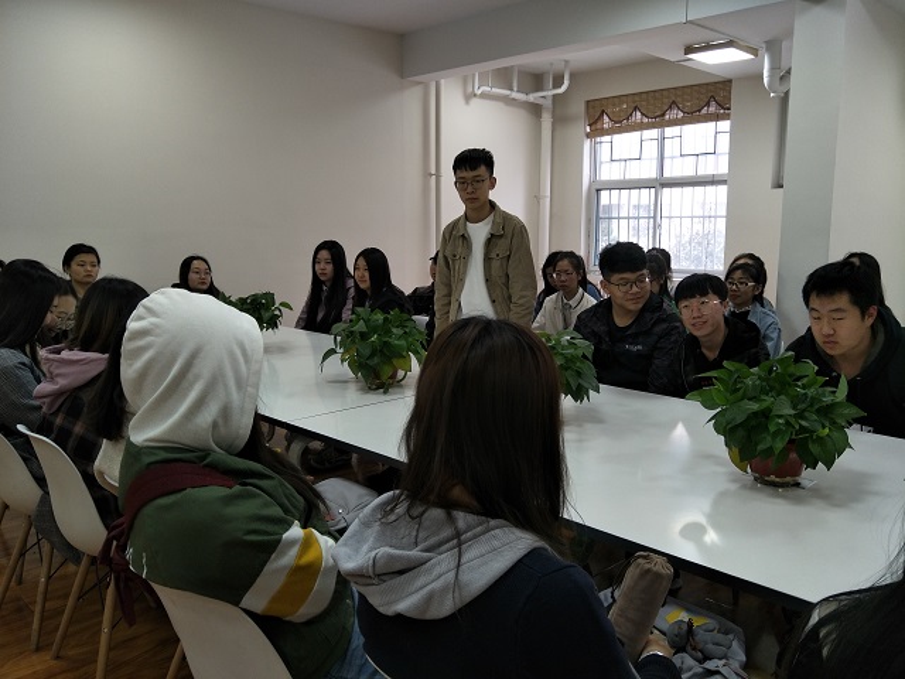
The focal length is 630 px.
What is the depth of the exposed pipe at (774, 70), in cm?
430.0
